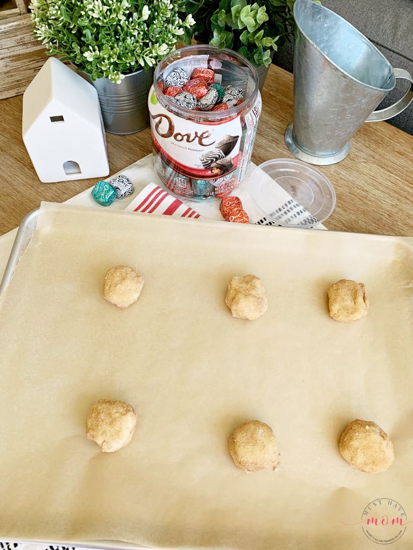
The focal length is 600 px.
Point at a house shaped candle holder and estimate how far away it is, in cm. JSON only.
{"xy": [63, 125], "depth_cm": 63.7}
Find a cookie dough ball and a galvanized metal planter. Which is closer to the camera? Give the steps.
Cookie dough ball: pixel (366, 447), depth: about 54.3 cm
Galvanized metal planter: pixel (124, 101), depth: about 71.1 cm
Compare the depths: 54.3 < 71.1
Closer: cookie dough ball
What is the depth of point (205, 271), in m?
0.631
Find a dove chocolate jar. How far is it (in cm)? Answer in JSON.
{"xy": [204, 120], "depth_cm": 60.7}
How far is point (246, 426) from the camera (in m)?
0.556
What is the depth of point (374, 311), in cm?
62.1
